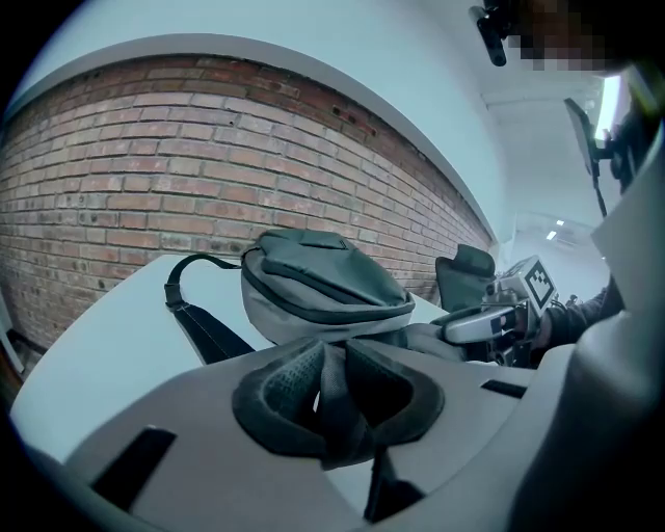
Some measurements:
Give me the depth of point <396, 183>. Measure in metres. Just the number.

0.72

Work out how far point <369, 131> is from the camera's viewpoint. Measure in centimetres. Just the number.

56

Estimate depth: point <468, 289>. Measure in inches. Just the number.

31

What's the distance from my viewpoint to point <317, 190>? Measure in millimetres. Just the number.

550

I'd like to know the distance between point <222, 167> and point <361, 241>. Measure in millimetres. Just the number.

607

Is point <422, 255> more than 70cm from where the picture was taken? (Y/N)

Y.

